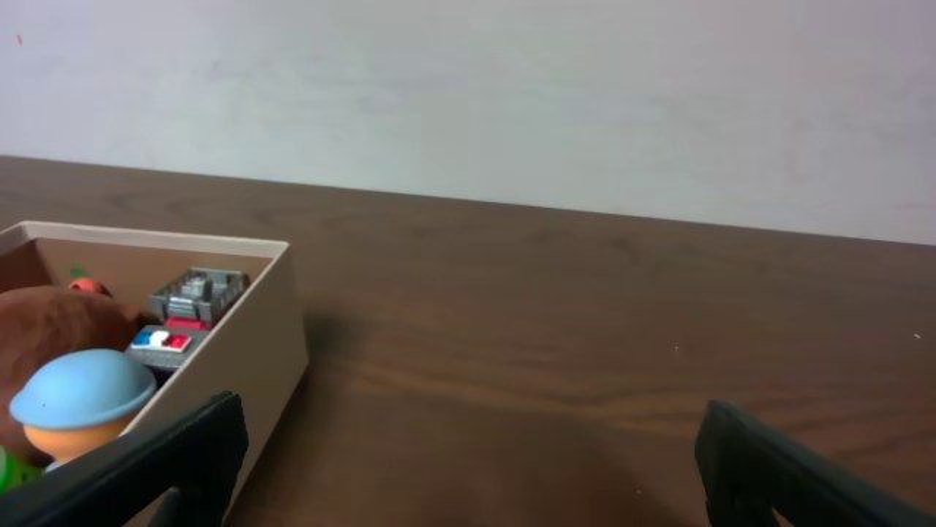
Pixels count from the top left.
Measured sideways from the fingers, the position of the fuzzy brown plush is 220 mm to the left.
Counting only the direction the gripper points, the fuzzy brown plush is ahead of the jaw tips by 145 mm.
